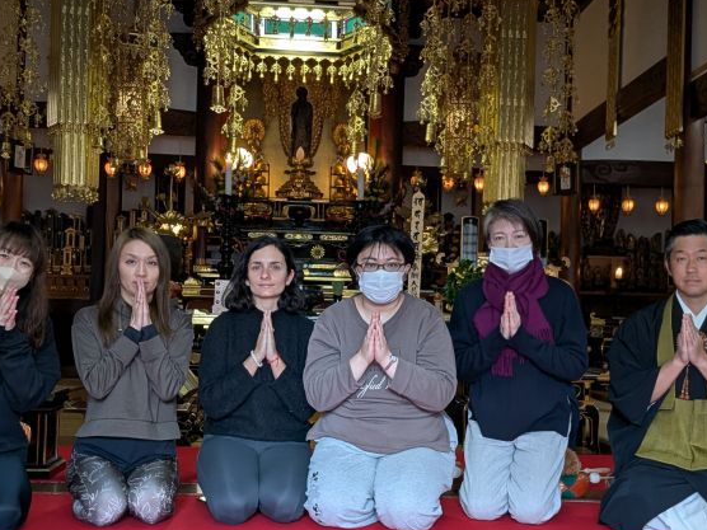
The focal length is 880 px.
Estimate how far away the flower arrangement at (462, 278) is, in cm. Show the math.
Edges: (444, 298), (483, 263)
Actual size ≈ 29.9 cm
Size in pixels = √((483 − 444)² + (298 − 263)²) = 52 px
Distance = focal length × actual size ÷ size in pixels = 880 × 29.9 ÷ 52 = 506.0 cm
